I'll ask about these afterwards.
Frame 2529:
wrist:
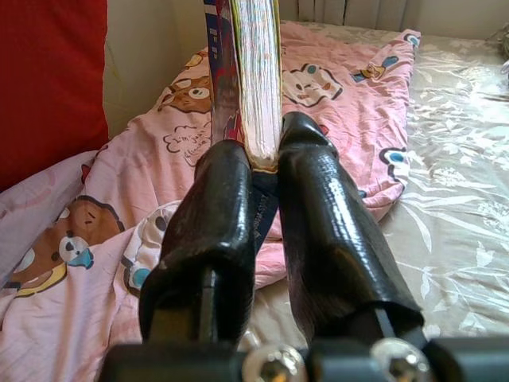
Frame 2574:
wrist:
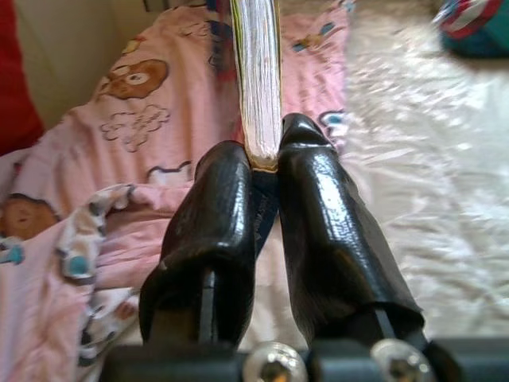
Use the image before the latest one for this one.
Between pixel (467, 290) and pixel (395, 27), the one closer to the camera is pixel (467, 290).
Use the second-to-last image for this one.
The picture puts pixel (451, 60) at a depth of 98.2 centimeters.
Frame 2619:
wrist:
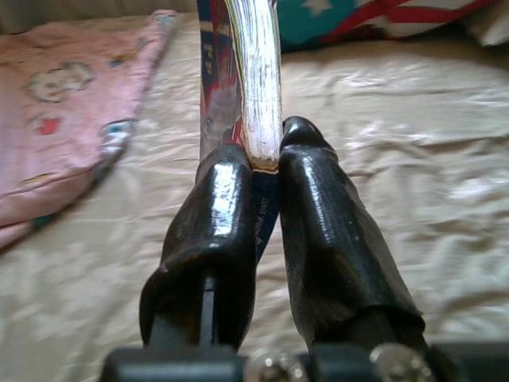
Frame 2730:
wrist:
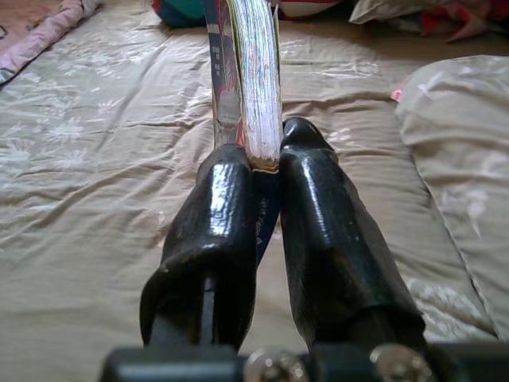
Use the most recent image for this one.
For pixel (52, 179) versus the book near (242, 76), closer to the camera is the book near (242, 76).
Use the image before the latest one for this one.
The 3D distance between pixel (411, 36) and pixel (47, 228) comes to 101.2 centimeters.
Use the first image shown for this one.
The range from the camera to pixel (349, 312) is 7.1 centimeters.
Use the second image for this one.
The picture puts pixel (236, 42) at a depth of 8.7 centimeters.
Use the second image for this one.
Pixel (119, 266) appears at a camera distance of 41.1 centimeters.
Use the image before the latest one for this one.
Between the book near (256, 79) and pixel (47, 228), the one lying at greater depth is pixel (47, 228).
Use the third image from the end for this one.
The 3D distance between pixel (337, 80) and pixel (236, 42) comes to 70.7 centimeters.
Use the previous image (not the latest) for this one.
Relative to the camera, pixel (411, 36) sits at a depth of 89.0 centimeters.
